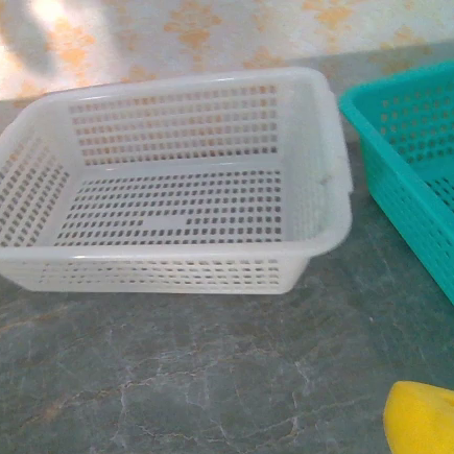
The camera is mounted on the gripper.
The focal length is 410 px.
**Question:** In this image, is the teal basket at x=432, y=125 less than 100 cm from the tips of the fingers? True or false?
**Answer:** true

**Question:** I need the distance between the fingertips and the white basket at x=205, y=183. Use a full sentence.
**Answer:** The separation between the fingertips and the white basket at x=205, y=183 measures 41.4 cm.

